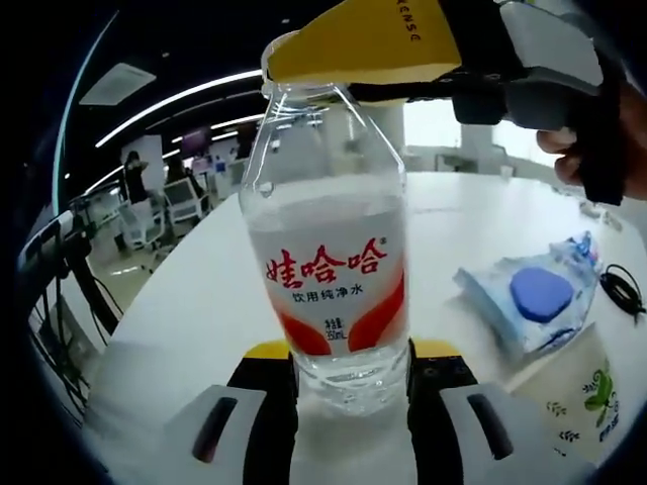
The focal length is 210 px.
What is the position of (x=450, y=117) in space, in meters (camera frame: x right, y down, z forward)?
(1.681, -2.073, 2.631)

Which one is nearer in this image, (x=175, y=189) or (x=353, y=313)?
(x=353, y=313)

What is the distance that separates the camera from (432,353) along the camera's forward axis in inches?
3.24

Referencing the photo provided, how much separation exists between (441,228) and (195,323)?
0.375 meters

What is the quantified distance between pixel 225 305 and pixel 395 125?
474.4cm

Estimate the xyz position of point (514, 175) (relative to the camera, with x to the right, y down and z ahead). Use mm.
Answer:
(2083, -897, 1903)

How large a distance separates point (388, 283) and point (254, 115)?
16.984ft

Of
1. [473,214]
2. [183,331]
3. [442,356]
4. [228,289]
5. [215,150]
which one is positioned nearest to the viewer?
[442,356]

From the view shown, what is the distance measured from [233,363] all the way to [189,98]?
5.302 meters

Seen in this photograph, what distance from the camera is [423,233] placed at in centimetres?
32.2

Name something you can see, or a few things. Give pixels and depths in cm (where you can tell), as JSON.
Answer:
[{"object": "water bottle", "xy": [329, 262]}, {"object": "desk", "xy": [202, 303], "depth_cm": 19.5}]

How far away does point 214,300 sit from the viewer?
0.201 meters

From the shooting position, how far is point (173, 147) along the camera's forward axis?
290.8cm

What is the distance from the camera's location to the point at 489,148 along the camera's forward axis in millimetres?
1179

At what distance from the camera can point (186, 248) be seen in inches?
13.35

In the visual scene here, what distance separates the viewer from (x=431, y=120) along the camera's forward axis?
3052mm

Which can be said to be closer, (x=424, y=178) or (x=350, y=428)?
(x=350, y=428)

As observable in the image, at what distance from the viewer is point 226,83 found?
2.949m
